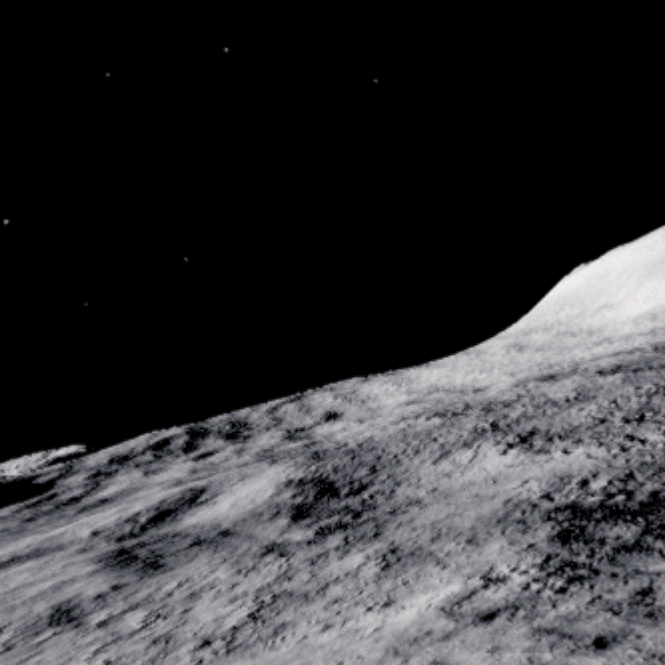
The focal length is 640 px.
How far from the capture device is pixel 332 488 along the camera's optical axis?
54800mm

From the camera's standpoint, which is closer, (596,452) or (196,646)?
(196,646)

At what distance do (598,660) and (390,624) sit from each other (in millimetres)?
7985

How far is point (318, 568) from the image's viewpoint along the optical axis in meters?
27.8

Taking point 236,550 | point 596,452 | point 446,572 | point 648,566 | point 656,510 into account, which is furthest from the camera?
point 596,452

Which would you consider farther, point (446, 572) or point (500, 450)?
point (500, 450)

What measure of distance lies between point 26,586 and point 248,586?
24450 millimetres

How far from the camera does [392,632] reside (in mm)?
14099

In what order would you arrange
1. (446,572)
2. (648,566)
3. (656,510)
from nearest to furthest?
(648,566)
(446,572)
(656,510)

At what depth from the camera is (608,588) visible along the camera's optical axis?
44.9ft

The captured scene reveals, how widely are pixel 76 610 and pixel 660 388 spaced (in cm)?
5497

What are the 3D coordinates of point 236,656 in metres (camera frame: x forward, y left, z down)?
(16.54, 2.67, 9.08)

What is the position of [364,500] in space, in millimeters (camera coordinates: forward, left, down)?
(47428, -2502, 13208)

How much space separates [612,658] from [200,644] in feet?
50.0

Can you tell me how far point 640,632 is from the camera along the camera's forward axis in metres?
9.21

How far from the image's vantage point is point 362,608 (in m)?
18.7

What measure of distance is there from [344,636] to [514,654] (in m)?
6.86

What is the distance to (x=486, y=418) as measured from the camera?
7118 cm

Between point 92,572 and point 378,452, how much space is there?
3296 cm

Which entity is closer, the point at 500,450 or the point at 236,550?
the point at 236,550

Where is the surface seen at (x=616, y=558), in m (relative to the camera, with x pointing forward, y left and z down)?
(17.52, -8.34, 6.69)

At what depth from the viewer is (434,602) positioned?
55.1 feet

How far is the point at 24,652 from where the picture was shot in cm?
2612
